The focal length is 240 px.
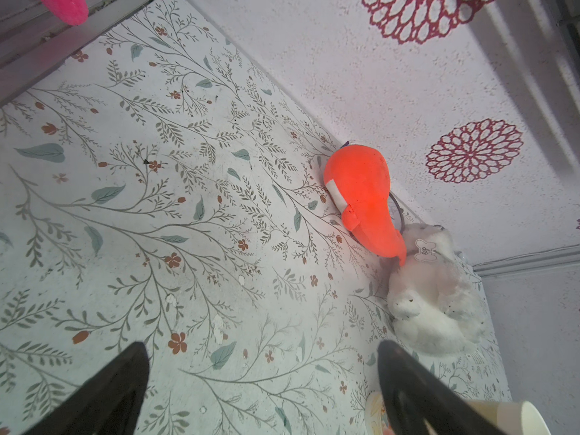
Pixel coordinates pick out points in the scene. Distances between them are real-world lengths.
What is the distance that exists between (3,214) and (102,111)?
0.131 meters

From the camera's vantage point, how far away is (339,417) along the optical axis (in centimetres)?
31.3

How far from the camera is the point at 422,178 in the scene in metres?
0.656

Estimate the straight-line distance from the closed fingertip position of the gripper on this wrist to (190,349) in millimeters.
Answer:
176

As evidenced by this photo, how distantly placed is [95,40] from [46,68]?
7.1 cm

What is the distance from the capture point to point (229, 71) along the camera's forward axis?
1.302 ft

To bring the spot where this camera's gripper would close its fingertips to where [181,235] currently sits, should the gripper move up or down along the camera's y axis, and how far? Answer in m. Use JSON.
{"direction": "up", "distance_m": 0.031}

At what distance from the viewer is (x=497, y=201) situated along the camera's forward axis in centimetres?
67.6

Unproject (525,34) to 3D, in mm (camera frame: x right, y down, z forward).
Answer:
(367, -268, 413)

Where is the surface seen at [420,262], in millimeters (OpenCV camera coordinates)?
(229, 75, 454)

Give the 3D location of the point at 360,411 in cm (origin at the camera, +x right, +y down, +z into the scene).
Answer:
(9.3, 24.4, 33.6)

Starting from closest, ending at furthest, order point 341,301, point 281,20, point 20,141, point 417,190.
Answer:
1. point 20,141
2. point 341,301
3. point 281,20
4. point 417,190

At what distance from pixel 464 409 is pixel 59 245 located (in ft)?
0.894

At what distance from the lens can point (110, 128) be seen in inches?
9.79

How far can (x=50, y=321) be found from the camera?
0.174 metres

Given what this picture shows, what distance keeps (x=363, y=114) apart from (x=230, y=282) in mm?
450

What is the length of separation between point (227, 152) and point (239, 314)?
0.202 metres

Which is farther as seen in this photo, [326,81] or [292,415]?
[326,81]

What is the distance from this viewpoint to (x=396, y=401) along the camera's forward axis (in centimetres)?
9.1

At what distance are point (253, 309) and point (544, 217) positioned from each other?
0.821 meters

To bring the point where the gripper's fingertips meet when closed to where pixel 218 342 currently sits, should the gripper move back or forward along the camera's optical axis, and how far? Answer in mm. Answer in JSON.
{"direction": "forward", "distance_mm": 154}

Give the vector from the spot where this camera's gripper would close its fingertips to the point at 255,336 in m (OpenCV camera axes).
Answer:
(-0.033, 0.078, 0.182)

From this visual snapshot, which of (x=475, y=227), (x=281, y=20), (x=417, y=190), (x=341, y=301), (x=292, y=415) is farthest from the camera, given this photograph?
(x=475, y=227)

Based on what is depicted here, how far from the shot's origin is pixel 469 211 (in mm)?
720

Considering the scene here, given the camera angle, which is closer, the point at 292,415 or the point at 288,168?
the point at 292,415

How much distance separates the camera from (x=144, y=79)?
29.5 cm

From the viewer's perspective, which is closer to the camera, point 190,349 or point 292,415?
point 190,349
